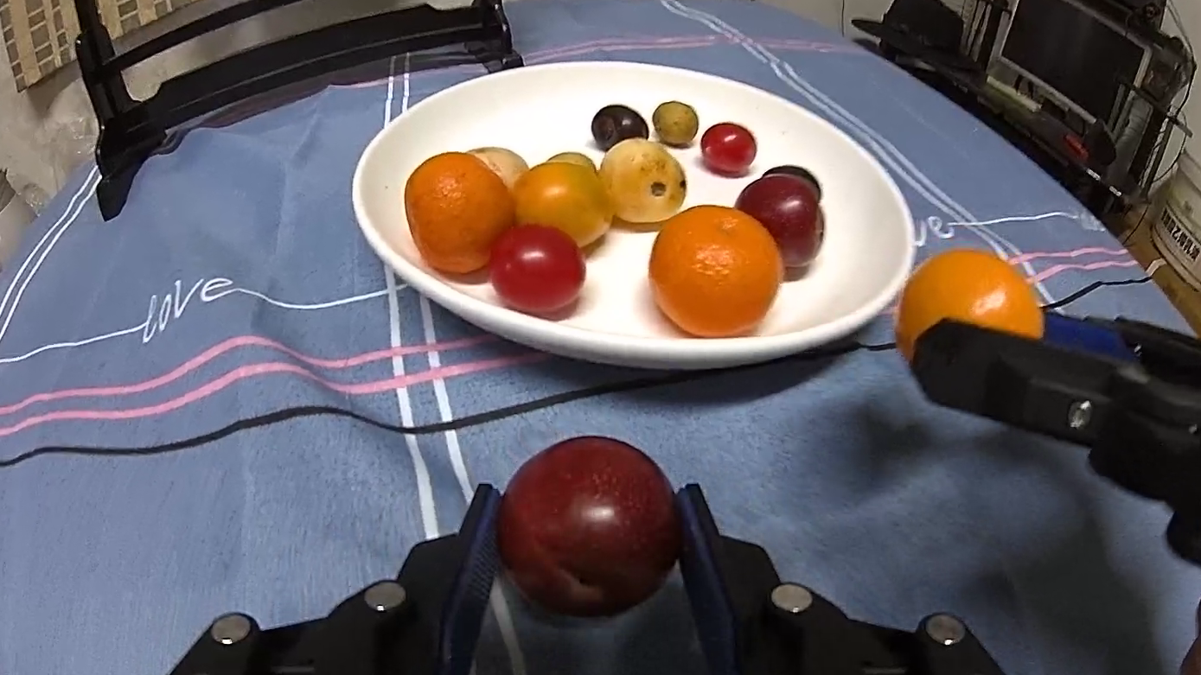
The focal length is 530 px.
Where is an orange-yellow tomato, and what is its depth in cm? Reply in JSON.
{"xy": [563, 202], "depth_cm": 18.6}
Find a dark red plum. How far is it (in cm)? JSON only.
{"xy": [589, 526], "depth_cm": 10.1}
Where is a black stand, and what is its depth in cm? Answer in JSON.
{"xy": [284, 38], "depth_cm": 31.9}
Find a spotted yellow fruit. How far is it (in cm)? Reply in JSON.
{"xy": [643, 181], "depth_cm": 20.7}
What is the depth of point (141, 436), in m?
0.15
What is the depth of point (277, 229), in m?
0.23
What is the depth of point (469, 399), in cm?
17.3
